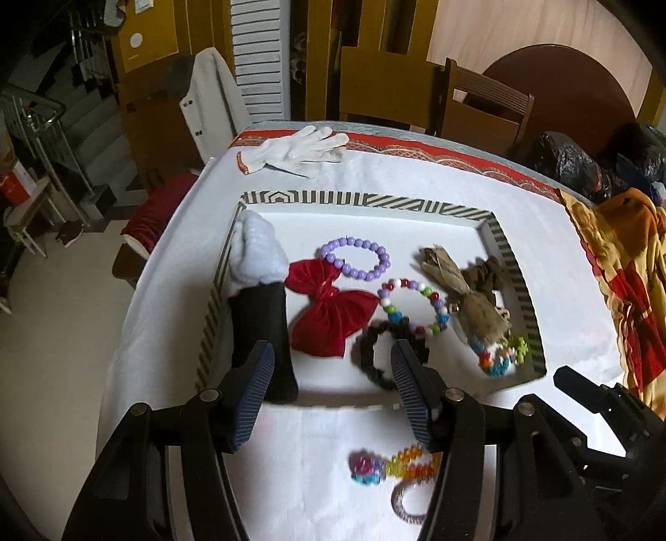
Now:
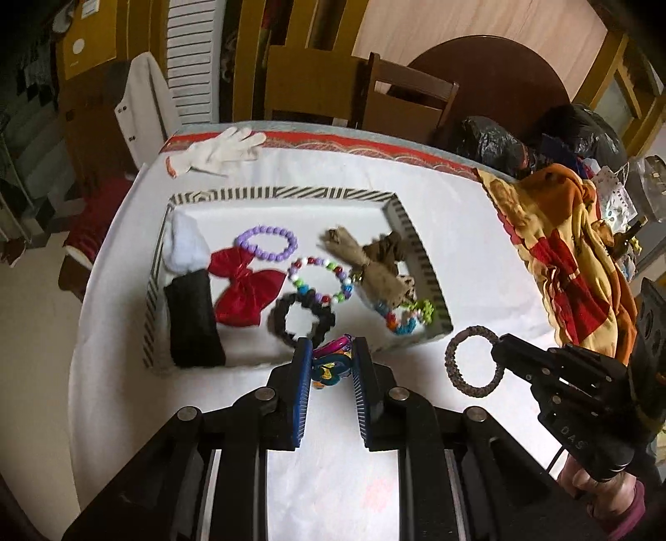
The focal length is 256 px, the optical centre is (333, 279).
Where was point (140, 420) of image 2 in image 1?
hidden
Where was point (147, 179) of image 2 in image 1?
[214, 173]
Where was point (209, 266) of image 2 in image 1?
[286, 280]
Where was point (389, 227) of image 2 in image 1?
[485, 250]
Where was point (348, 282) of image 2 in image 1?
[444, 312]
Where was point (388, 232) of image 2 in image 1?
[484, 256]
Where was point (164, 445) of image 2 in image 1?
on the gripper
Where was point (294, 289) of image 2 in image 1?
[385, 316]
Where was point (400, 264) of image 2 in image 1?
[496, 295]
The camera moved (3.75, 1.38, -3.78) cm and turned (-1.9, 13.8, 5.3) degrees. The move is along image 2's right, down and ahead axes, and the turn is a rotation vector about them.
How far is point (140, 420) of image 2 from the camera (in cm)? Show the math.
Same point in image 1: hidden, so can't triangulate
Depth by eye ≈ 17.5 cm
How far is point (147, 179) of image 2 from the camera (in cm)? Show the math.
Same point in image 1: (214, 173)
Lens distortion: too large to triangulate
Depth by eye ≈ 33.2 cm
